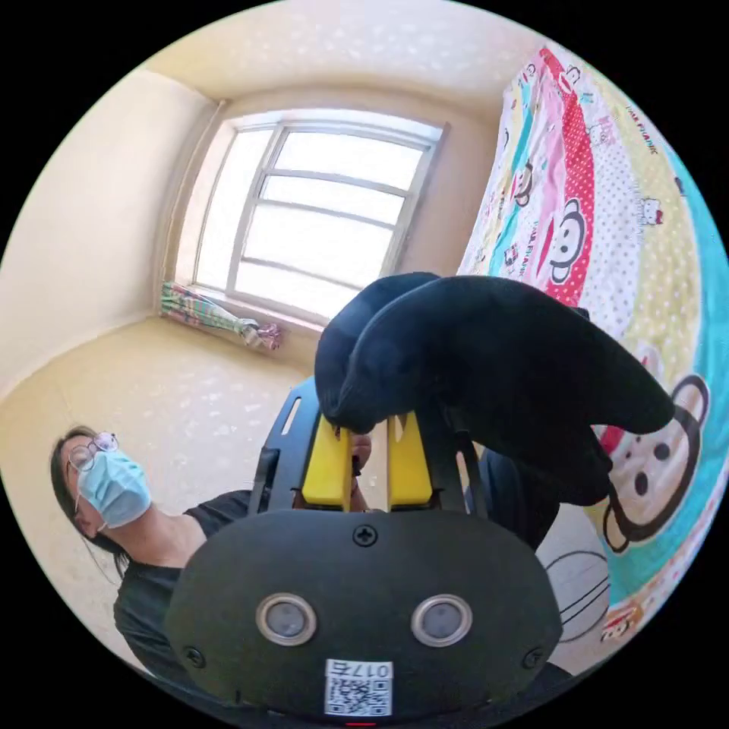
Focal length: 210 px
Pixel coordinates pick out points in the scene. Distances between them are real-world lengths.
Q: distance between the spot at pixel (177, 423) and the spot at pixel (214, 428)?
~0.7 feet
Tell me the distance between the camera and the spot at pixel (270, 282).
The spot at pixel (270, 282) sits about 5.7 feet away.
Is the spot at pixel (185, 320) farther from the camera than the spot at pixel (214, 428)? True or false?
True.
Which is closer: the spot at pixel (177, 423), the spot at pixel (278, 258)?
Going with the spot at pixel (177, 423).
